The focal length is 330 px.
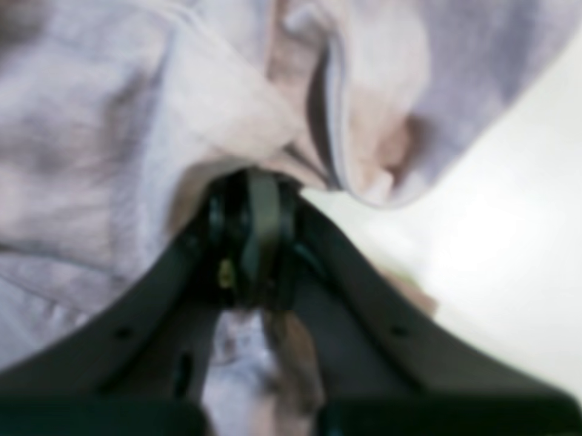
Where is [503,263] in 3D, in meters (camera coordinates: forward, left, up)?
(0.101, -0.061, -0.013)

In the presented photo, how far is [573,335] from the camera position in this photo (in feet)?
0.342

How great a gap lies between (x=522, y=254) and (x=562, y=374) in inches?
1.70

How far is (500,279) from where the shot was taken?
102mm

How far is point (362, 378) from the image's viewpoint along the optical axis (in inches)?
2.50

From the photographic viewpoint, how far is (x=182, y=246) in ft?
0.269

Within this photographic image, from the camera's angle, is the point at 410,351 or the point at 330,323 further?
the point at 330,323

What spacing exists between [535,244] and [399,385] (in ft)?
0.238

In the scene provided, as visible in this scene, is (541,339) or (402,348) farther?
(541,339)

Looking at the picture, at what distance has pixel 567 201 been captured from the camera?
9.5cm

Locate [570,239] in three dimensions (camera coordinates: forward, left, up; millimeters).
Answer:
(97, -76, -6)

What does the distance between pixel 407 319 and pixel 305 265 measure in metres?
0.030

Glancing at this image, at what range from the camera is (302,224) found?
9.0 cm

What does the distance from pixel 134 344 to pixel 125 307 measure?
1.1 cm

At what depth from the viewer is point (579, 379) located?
0.356ft

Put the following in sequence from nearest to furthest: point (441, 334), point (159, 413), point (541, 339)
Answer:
point (159, 413) < point (441, 334) < point (541, 339)

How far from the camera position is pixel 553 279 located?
0.328 feet

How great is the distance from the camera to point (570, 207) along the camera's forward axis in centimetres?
9.5

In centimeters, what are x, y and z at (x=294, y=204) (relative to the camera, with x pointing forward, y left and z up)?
(9.5, -0.1, 0.4)

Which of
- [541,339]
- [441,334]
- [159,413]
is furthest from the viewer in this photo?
[541,339]

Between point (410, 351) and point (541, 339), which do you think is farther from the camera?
point (541, 339)

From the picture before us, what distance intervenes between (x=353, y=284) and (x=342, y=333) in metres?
0.010
